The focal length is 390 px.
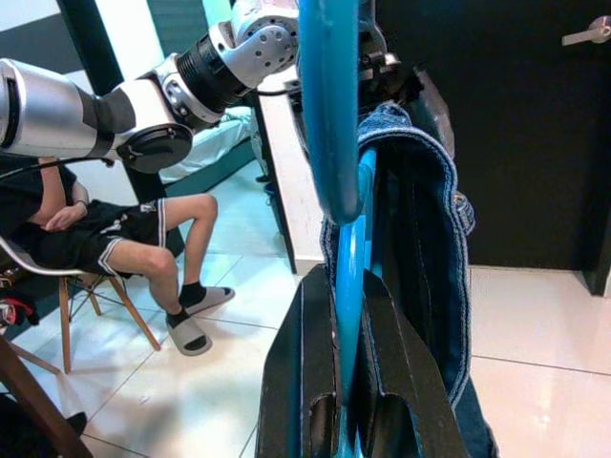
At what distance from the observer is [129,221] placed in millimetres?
1230

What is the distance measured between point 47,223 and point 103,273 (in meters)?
0.23

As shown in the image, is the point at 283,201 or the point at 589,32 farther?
the point at 283,201

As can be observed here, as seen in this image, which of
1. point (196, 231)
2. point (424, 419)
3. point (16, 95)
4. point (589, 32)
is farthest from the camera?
point (196, 231)

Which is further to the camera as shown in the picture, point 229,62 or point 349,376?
point 229,62

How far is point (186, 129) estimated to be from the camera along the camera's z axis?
0.36m

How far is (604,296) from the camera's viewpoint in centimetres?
113.0

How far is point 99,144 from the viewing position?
330 millimetres

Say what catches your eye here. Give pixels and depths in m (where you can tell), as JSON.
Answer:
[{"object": "blue bar", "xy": [348, 277], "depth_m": 0.078}, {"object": "seated person", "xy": [144, 230]}]

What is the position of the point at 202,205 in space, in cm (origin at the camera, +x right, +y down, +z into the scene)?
(-34.9, -6.1, 132.1)

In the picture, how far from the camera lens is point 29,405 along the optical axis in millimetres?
887

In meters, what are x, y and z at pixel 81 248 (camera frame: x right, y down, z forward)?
(-0.658, 0.075, 1.132)

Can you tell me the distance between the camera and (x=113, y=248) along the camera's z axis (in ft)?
3.64

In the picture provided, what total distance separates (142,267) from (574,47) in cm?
128.5

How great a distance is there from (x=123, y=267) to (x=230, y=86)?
0.94 meters

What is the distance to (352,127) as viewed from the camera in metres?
0.07

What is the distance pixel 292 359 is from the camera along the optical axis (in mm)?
70

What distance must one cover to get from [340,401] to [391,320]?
0.02 metres
